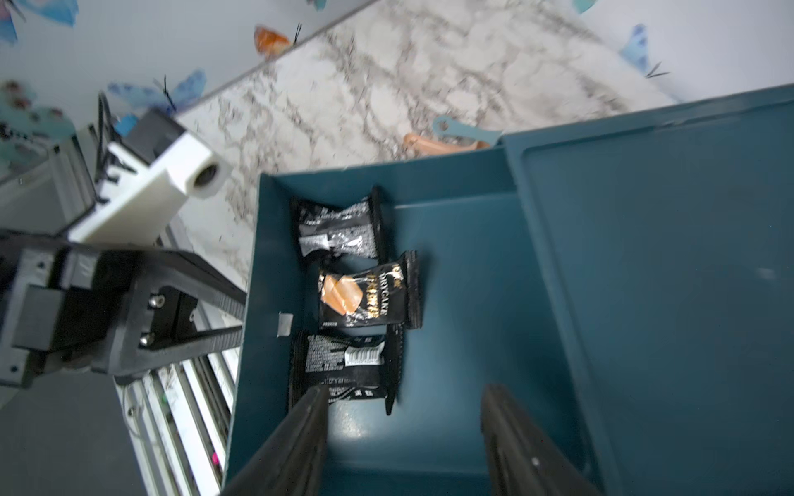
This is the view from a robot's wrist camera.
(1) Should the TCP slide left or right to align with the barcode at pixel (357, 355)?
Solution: left
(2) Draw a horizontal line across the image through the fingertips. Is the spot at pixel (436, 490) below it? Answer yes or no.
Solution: yes
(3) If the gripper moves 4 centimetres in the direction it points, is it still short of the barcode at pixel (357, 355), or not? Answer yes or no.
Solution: yes
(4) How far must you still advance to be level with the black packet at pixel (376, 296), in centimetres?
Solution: 9.8 centimetres
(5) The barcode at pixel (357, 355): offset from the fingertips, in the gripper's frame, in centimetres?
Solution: 3.0 centimetres left, 5.7 centimetres down and 7.4 centimetres forward
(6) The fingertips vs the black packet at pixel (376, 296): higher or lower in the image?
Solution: lower
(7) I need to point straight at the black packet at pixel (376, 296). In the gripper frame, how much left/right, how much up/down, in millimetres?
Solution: 17 millimetres left and 29 millimetres down
